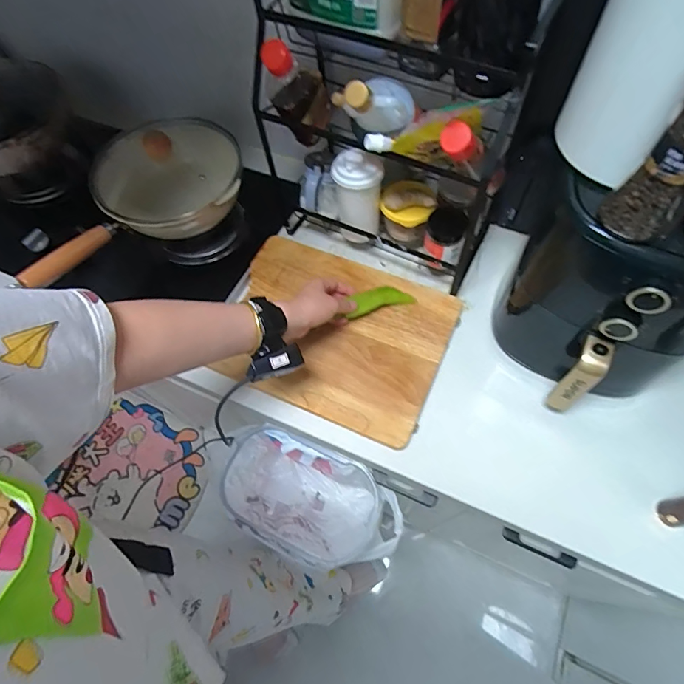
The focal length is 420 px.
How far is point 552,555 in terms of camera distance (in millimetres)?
616

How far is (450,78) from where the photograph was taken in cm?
52.4

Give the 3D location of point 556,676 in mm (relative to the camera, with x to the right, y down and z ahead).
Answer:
(570, 886, 1095)

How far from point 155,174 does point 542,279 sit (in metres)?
0.713

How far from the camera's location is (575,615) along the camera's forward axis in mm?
1093

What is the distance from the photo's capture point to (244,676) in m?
1.161

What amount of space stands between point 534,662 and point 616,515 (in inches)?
36.96

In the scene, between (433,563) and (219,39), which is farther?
(433,563)

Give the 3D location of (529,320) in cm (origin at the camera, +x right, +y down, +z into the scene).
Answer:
(30.7, -3.4, 67.3)

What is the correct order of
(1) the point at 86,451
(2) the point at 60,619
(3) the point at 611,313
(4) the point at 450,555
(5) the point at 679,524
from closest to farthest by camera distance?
(2) the point at 60,619
(3) the point at 611,313
(5) the point at 679,524
(4) the point at 450,555
(1) the point at 86,451

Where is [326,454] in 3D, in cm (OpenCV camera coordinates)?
(-2.4, 18.8, 70.6)

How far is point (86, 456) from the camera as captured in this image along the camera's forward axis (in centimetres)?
146.6

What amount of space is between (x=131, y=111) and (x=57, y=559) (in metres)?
1.190

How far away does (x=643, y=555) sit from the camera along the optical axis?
543mm

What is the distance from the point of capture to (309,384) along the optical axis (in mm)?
660

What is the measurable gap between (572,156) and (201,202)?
0.526m

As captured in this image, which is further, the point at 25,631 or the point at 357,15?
the point at 357,15

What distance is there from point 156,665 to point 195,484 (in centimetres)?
102.7

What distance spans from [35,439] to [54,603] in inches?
4.49

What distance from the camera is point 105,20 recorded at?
950 mm

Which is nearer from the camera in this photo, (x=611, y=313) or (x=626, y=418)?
(x=611, y=313)

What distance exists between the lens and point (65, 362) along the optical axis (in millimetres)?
323

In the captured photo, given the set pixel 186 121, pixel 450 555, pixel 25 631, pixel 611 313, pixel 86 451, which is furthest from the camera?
pixel 86 451
